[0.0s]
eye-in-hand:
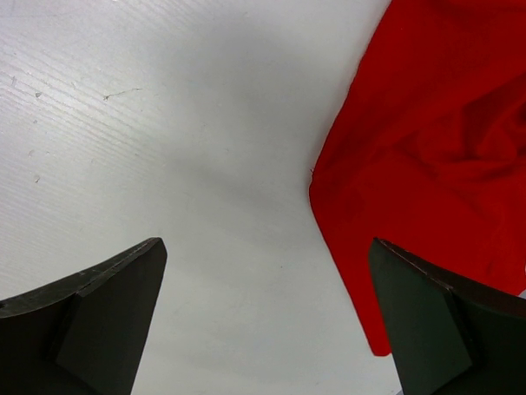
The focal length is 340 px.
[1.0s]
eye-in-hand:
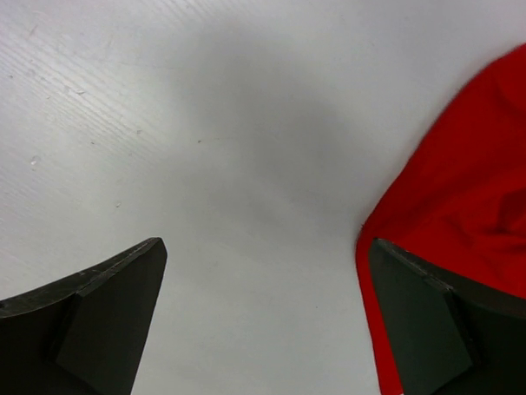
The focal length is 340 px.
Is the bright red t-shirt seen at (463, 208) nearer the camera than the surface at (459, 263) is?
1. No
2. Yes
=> 2. Yes
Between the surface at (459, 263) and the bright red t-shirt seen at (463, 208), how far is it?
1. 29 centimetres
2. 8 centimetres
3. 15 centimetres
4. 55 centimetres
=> 2. 8 centimetres
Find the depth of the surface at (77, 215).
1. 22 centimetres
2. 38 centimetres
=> 1. 22 centimetres
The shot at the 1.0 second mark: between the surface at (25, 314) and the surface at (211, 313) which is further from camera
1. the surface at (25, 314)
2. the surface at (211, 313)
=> 2. the surface at (211, 313)
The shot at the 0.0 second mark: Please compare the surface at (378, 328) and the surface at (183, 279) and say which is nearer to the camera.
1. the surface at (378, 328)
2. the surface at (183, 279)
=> 2. the surface at (183, 279)
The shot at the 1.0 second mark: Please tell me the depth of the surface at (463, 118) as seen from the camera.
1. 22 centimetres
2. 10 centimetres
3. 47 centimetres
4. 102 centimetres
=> 1. 22 centimetres
